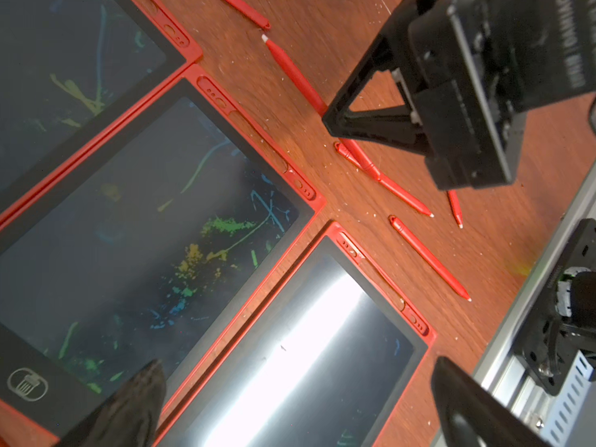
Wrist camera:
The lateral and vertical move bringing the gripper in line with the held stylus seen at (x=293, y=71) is 1 cm left and 8 cm up.
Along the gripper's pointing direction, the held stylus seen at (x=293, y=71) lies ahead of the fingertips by 19 cm.
